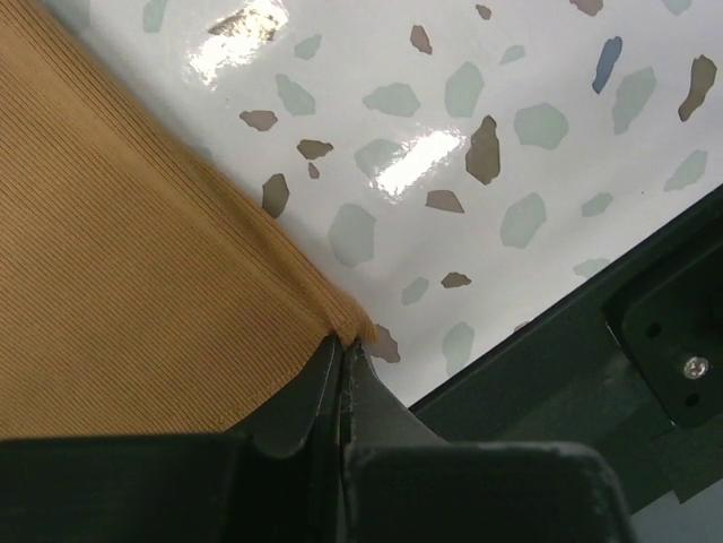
Which is nearer in depth, the point at column 532, row 255 or the point at column 322, row 101?
=> The point at column 322, row 101.
Which is nearer in depth, the point at column 49, row 155 or the point at column 507, row 367?
=> The point at column 49, row 155.
depth of the point at column 84, row 361
No need to be exact.
=> Around 14 centimeters.
Would the point at column 18, row 172 be more than 7.8 centimeters from the camera in this shot? (yes/no)
=> Yes.
distance camera the point at column 336, row 68
No need to be exact.
=> Around 13 centimeters.
